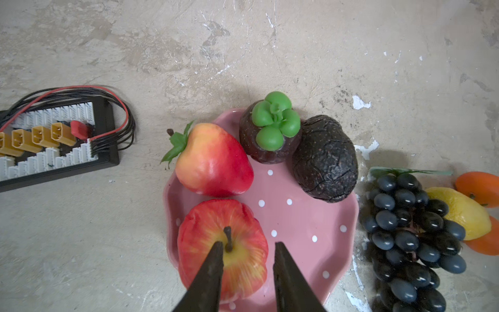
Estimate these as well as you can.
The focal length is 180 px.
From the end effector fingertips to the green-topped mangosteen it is 87 millimeters.
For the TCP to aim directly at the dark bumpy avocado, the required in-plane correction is 67 millimeters right and 16 millimeters up.
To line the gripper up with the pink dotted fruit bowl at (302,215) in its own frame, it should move 59 millimeters right and 54 millimeters down.
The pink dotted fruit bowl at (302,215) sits 113 millimeters from the gripper's fingertips.
